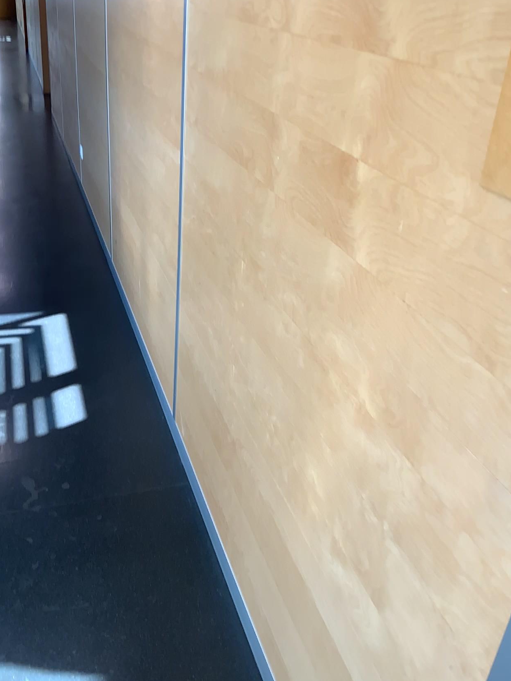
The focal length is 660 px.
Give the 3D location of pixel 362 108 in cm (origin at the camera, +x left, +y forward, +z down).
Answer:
(-16, 96, -34)

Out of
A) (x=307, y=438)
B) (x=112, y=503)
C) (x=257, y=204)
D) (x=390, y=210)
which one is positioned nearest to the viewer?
(x=390, y=210)

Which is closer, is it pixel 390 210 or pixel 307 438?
pixel 390 210

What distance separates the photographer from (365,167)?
38.0 inches

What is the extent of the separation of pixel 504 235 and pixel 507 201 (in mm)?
36

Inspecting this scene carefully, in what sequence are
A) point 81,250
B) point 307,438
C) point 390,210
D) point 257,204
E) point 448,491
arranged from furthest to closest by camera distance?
point 81,250 > point 257,204 > point 307,438 > point 390,210 > point 448,491

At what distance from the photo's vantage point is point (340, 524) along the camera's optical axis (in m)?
1.15

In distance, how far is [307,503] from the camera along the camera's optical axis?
130 centimetres

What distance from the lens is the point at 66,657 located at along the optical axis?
5.45 ft

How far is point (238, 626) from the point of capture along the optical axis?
5.86ft

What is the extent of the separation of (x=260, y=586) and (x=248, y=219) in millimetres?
881

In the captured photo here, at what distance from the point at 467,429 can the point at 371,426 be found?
9.5 inches

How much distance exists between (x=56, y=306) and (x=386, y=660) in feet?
8.91

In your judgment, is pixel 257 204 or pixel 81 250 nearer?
pixel 257 204

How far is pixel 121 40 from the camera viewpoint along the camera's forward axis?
2904mm

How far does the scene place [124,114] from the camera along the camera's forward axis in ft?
9.90

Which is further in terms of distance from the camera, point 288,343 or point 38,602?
point 38,602

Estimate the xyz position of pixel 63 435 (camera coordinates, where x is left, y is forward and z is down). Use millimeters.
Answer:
(714, 2449, 353)

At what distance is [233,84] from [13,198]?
3.66 metres

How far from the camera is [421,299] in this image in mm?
861

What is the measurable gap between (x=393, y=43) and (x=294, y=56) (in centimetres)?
34

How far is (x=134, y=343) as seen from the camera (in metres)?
3.09

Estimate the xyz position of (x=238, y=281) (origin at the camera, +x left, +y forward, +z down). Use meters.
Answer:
(0.04, 1.58, -0.14)
